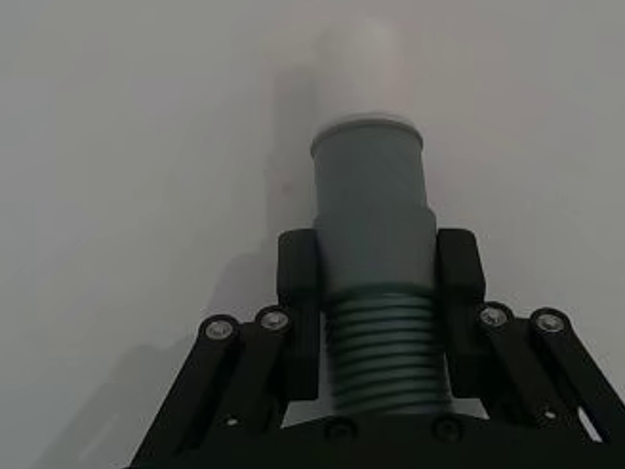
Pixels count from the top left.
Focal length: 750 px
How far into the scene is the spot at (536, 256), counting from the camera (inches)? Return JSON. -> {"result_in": 5.5}
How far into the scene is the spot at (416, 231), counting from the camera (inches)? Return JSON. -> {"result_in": 5.8}
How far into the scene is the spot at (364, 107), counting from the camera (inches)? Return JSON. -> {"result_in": 6.0}
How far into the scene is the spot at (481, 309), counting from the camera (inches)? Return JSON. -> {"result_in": 5.5}
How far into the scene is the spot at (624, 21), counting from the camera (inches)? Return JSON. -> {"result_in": 6.4}
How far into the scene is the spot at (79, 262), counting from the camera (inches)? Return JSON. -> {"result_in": 5.3}
